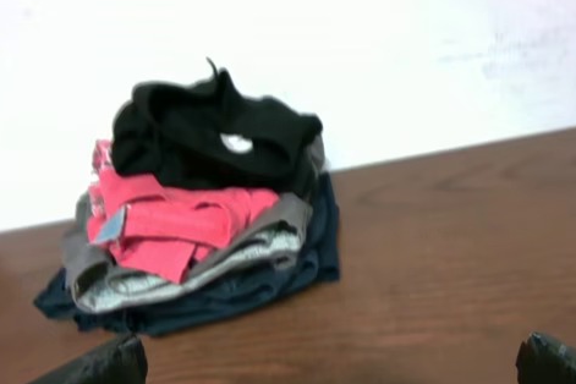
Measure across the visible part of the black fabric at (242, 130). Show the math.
Real size ≈ 20.6 cm
Edges: (114, 124), (316, 135)
Size in pixels = sqrt((316 - 114)^2 + (135 - 124)^2) = 202 px
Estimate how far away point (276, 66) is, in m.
0.540
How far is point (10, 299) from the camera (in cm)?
49.1
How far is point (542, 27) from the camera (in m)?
0.542
